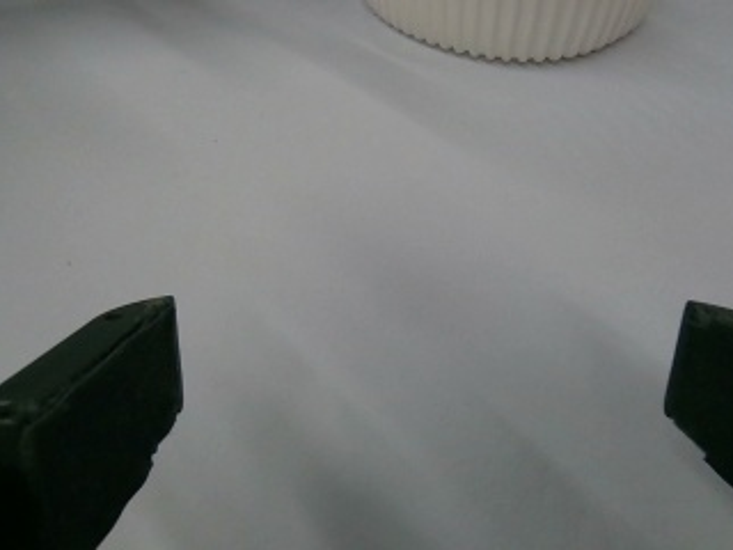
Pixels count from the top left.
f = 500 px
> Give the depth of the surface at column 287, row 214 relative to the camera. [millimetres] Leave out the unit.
176
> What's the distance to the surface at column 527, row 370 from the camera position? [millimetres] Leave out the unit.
133
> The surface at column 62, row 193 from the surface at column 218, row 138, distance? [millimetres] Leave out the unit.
63
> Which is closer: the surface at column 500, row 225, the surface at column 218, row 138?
surface at column 500, row 225
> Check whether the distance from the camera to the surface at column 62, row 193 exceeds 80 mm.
Yep.
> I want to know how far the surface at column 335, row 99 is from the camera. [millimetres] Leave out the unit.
214
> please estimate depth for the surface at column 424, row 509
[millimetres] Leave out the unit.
115
